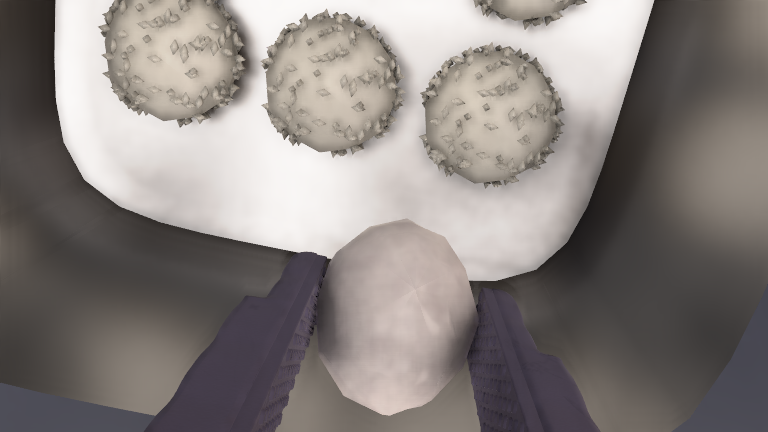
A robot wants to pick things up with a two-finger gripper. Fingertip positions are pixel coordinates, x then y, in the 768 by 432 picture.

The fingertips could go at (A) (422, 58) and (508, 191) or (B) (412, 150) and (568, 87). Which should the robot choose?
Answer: A

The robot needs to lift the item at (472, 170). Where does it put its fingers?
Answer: [[413, 156], [552, 56]]

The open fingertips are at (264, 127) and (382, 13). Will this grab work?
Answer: Yes

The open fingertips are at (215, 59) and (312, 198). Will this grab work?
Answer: No

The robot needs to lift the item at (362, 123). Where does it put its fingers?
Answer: [[279, 9], [385, 155]]

